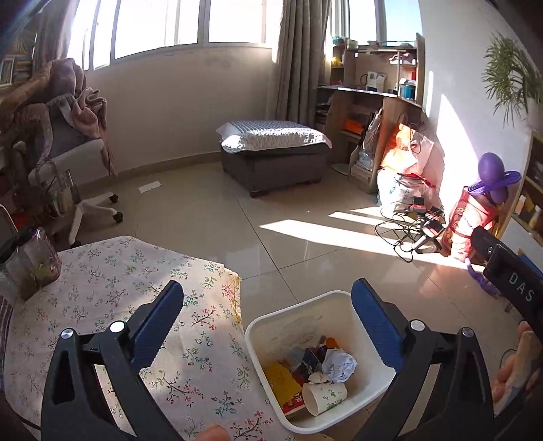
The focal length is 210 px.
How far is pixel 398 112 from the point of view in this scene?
1.01 meters

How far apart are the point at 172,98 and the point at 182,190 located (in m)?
0.81

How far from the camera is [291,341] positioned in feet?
1.38

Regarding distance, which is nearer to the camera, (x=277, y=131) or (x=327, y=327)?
(x=327, y=327)

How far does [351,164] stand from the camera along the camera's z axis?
141.2 cm

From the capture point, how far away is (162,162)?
157.4cm

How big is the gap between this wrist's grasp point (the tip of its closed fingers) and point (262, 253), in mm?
713

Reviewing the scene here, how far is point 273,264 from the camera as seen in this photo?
79.2 cm

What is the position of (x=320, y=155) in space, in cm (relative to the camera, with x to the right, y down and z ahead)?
(33.5, -44.1, 126.0)

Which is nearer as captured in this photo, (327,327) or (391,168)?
(327,327)

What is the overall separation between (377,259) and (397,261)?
106mm

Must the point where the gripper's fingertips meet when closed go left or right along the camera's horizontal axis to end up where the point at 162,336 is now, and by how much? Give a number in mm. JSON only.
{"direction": "left", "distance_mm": 49}

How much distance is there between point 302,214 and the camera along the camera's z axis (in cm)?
107.8

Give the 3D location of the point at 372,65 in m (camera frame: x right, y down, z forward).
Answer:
(0.902, -1.366, 1.234)

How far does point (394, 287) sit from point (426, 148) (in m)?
0.88

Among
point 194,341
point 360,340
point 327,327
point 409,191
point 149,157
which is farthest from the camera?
point 149,157

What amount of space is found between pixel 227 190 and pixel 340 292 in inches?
41.33

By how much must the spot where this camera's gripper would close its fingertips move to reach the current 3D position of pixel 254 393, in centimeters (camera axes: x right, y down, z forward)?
(-1.9, 19.7, 8.8)

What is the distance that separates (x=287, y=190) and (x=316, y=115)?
0.84 meters

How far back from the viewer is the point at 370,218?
1070mm

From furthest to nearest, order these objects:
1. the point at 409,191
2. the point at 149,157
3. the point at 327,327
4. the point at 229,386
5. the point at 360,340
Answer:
the point at 149,157, the point at 409,191, the point at 327,327, the point at 360,340, the point at 229,386

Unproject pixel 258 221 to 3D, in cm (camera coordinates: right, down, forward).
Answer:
(-4.5, -1.9, 102.6)

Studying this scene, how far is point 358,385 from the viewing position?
329 millimetres

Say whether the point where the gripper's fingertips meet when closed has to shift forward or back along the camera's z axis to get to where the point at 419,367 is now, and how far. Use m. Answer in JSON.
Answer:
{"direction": "back", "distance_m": 0.089}

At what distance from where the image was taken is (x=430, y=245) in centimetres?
84.3

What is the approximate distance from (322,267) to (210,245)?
47.1 centimetres

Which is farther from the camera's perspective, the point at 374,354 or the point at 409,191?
the point at 409,191
